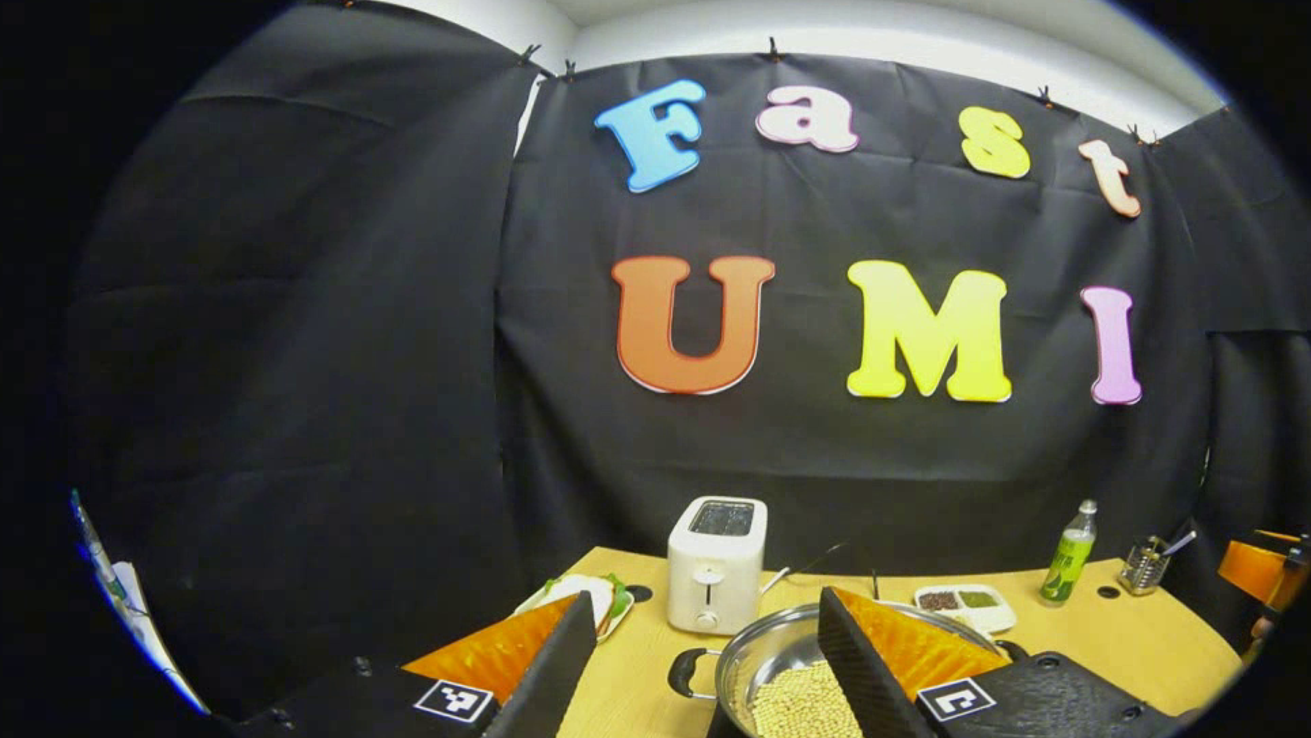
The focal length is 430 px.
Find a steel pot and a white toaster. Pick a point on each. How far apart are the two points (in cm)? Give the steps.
Steel pot: pixel (788, 670), depth ≈ 35.5 cm
White toaster: pixel (716, 561), depth ≈ 48.9 cm
Gap in the image plane ≈ 11.3 cm
Depth gap = 48.9 - 35.5 = 13.4 cm
Straight-line distance = sqrt(gap in the image plane^2 + depth gap^2) = sqrt(11.3^2 + 13.4^2) = 17.5 cm
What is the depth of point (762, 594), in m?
0.616
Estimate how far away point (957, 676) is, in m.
0.071
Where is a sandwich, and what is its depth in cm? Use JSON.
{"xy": [602, 591], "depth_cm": 53.2}
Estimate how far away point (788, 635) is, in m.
0.366
